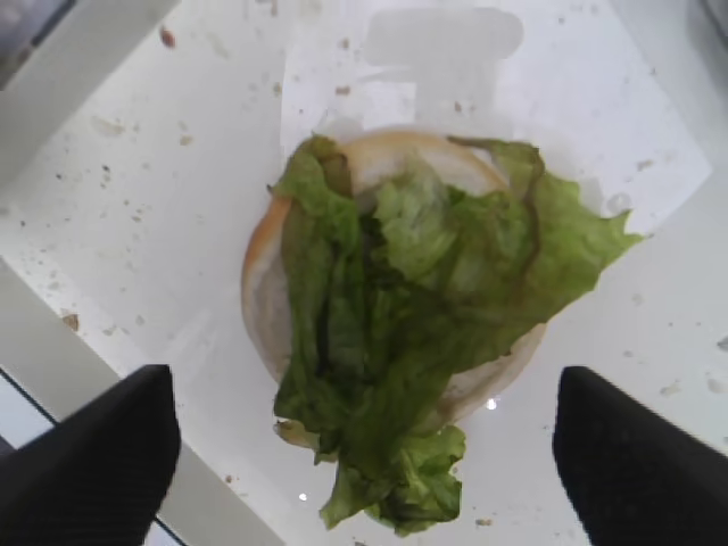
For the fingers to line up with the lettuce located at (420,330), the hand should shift 1.4 centimeters to the right.
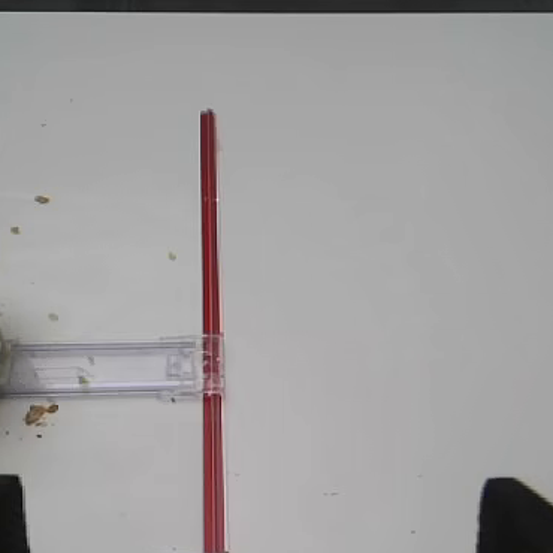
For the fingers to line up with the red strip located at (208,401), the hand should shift 2.3 centimeters to the left.
